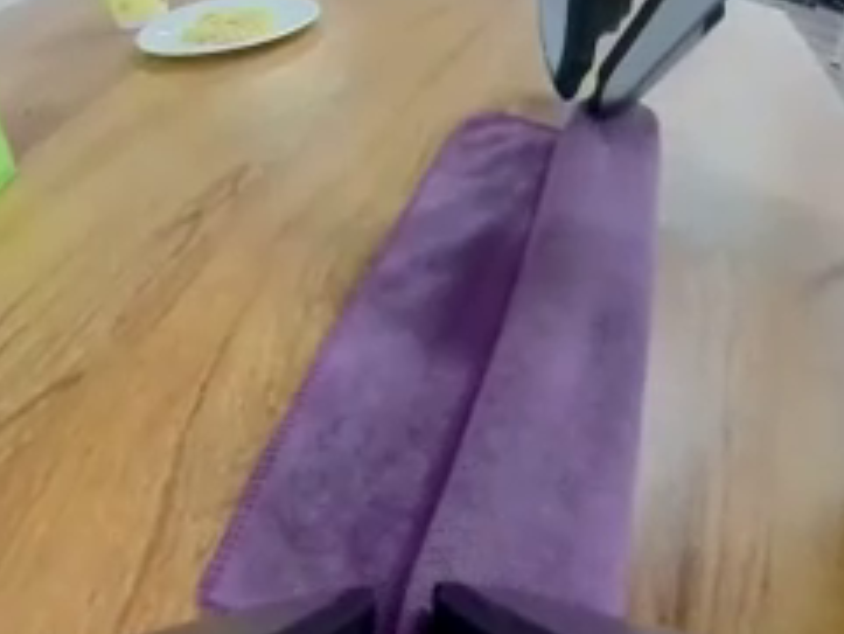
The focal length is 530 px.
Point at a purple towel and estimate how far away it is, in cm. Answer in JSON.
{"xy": [457, 432], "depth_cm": 16.0}
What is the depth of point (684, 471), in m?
0.149
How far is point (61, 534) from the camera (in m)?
0.138
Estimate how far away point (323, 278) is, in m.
0.205
